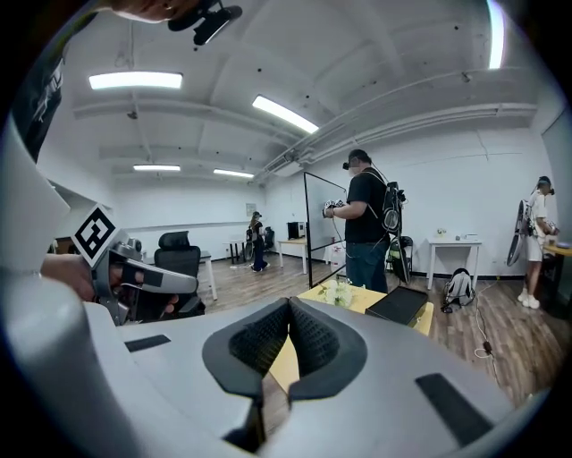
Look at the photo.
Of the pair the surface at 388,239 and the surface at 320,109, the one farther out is the surface at 320,109.
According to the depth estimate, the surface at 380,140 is 8.8 feet from the camera.
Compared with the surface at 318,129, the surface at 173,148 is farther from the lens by 1.7 feet.
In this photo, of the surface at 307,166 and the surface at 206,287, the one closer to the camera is the surface at 206,287.
